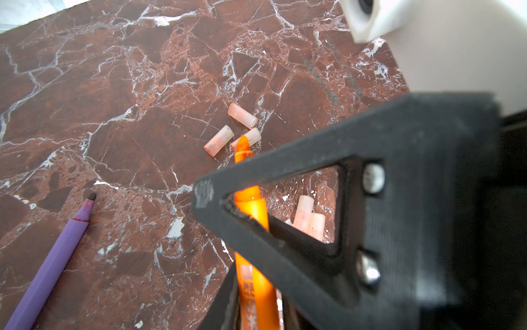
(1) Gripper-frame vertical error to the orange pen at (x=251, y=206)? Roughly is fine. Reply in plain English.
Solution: 4 centimetres up.
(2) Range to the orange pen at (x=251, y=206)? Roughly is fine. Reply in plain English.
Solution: 7 centimetres from the camera.
